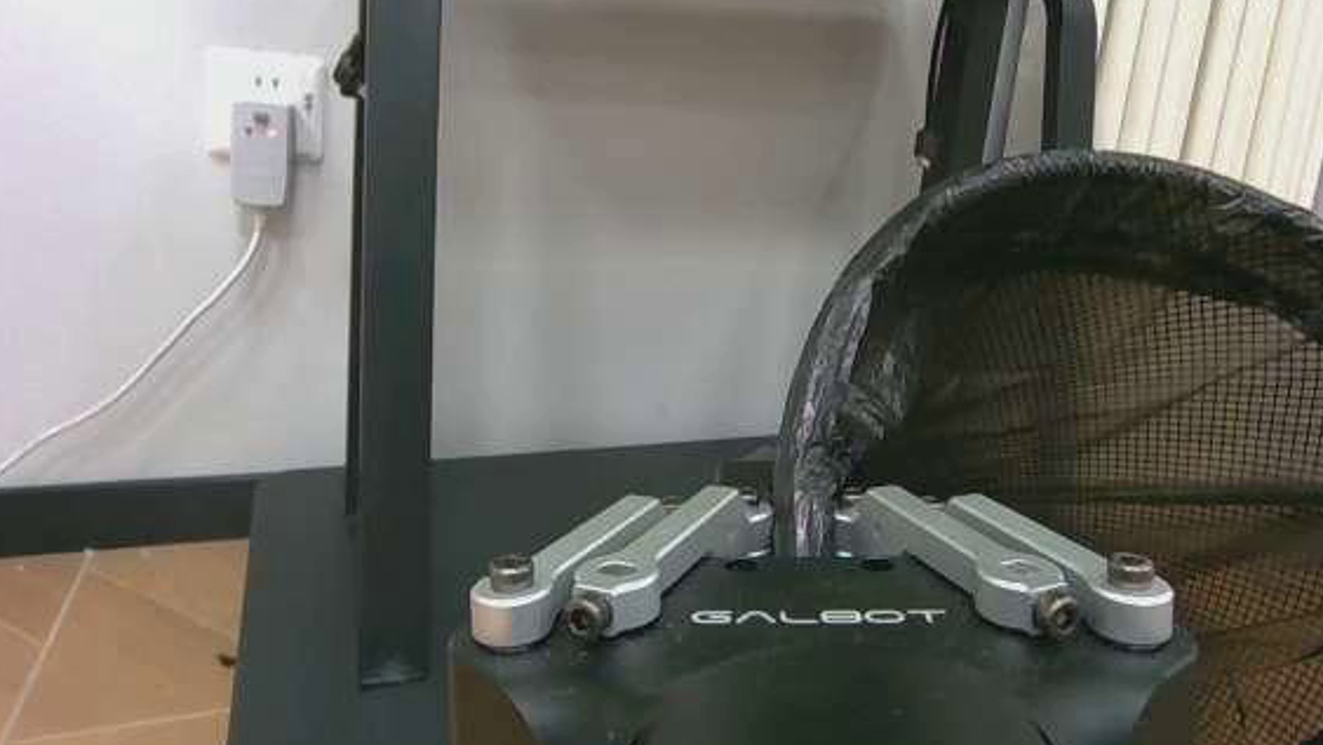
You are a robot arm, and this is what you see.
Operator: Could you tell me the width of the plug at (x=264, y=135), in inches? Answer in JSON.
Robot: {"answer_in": 1.9}
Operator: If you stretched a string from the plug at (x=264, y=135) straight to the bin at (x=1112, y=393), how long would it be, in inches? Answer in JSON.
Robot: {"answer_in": 26.8}
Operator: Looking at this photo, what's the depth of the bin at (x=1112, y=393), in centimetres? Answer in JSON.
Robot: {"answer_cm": 27.6}
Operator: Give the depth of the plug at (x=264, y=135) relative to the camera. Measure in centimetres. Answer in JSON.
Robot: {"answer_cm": 72.8}
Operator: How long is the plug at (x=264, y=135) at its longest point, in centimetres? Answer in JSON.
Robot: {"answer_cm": 8.2}
